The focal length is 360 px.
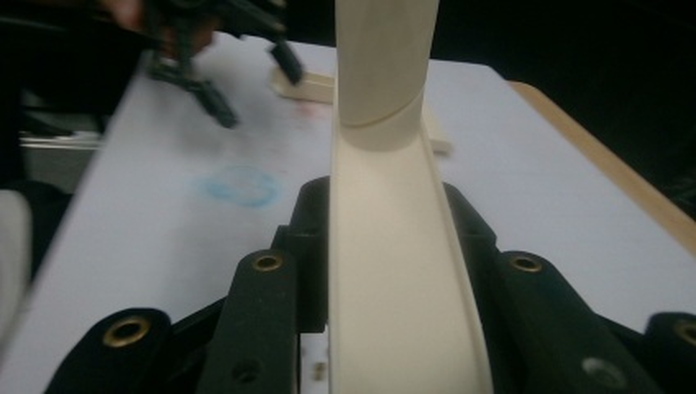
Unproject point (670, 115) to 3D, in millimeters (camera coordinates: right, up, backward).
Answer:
(1097, 275, -1203)

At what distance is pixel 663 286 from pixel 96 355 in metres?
0.37

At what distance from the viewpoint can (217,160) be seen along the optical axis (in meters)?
0.29

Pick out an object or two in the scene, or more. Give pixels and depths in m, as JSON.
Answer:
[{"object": "brush", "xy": [394, 271], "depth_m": 0.075}]

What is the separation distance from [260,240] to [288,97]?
0.645ft

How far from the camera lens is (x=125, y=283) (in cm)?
19.7

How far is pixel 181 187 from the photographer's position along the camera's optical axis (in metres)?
0.26

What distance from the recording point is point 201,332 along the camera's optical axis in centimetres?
6.8

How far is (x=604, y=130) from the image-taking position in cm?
129.4

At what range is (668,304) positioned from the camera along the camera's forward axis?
27.0 cm

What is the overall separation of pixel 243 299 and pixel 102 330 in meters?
0.02

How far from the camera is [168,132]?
29.9 cm

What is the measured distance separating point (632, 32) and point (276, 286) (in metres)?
1.49

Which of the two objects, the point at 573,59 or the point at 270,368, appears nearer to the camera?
the point at 270,368

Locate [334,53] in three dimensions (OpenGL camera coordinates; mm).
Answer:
(-19, 199, -495)

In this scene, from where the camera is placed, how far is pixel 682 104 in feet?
3.84

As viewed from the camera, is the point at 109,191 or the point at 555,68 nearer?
the point at 109,191

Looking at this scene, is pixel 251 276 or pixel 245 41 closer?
pixel 251 276
